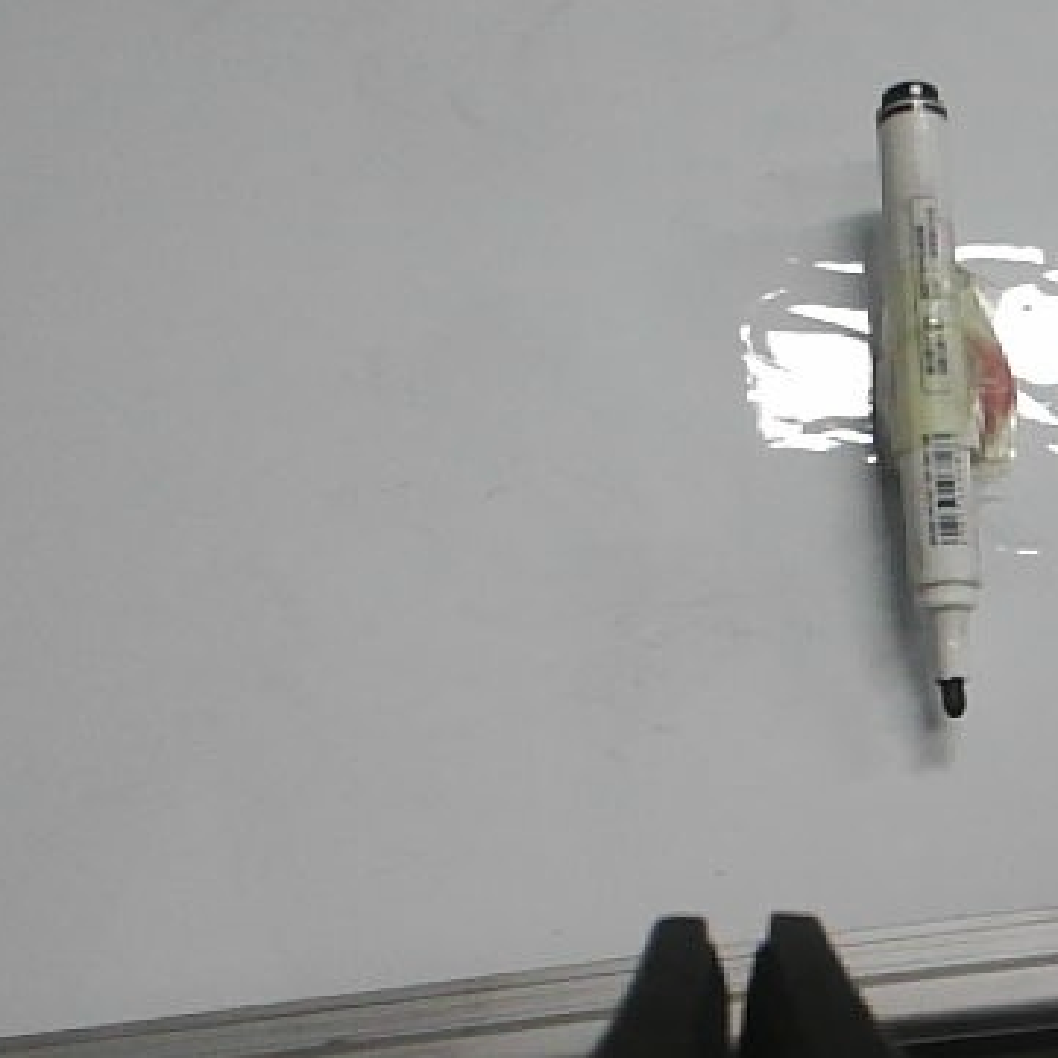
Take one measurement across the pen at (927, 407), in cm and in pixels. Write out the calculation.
Actual span ≈ 13.0 cm
Edge pixels: (920, 83), (933, 669)
Span in the image = √((933 - 920)² + (669 - 83)²) = 586 px
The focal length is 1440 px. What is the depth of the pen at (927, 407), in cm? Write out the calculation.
Depth = focal length × actual span / span in the image = 1440 × 13.0 / 586 = 31.9 cm
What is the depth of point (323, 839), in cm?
29.3
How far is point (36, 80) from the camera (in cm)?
35.1
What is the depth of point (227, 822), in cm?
29.4
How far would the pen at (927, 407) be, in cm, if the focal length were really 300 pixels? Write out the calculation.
Depth = focal length × actual span / span in the image = 300 × 13.0 / 586 = 6.7 cm
